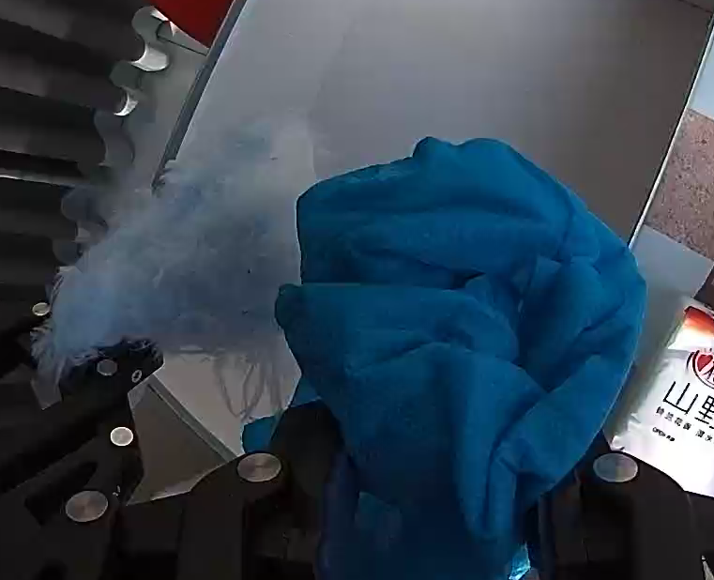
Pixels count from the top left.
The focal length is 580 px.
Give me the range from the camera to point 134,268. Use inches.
6.3 in
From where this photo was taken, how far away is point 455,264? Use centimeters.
9.9 cm
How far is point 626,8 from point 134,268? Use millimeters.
261 mm
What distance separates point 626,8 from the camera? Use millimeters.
249 mm
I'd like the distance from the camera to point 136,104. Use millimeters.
1158 mm
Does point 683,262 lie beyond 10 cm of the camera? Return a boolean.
True
